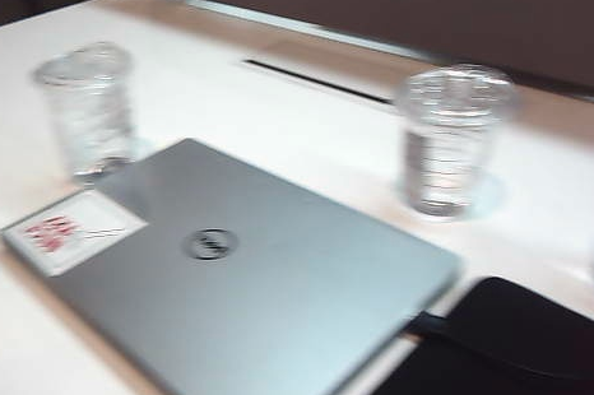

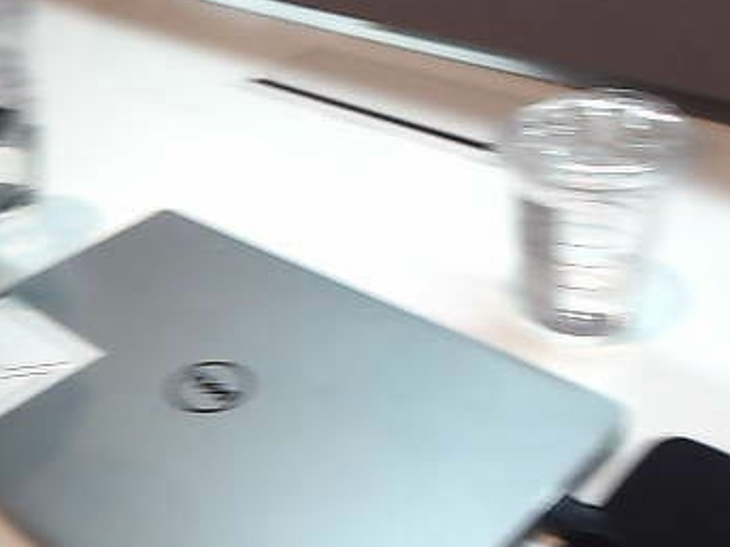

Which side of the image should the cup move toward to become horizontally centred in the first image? Left.
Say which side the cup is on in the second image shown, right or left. Right.
